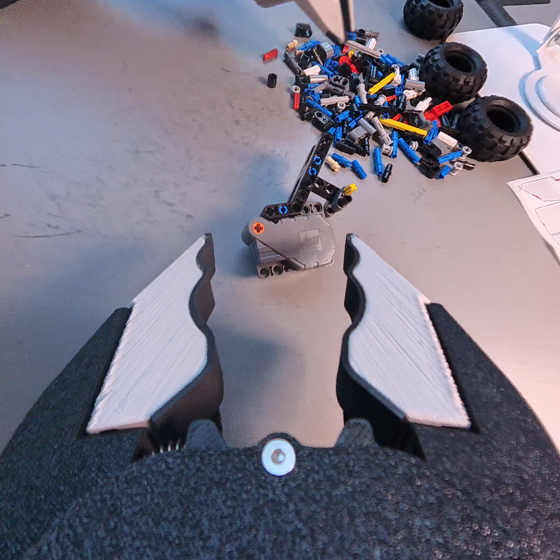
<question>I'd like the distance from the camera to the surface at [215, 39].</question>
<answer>24.7cm.</answer>
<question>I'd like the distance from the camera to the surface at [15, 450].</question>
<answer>5.8cm.</answer>
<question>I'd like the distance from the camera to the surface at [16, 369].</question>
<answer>15.1cm.</answer>
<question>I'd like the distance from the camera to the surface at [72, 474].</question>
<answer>5.5cm.</answer>
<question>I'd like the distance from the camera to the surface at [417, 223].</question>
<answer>21.4cm.</answer>
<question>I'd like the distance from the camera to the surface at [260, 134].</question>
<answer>22.0cm.</answer>
